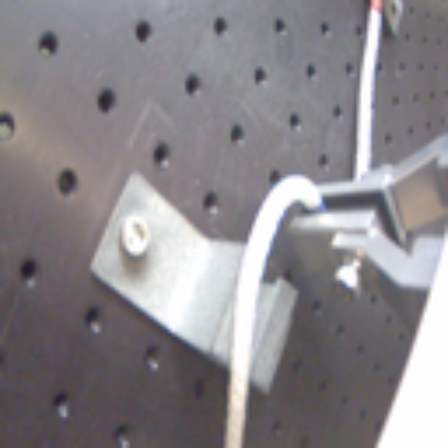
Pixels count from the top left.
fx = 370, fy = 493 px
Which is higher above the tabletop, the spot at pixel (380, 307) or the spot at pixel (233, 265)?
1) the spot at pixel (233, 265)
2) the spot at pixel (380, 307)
1) the spot at pixel (233, 265)
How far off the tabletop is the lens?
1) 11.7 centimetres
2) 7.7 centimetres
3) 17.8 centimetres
1) 11.7 centimetres
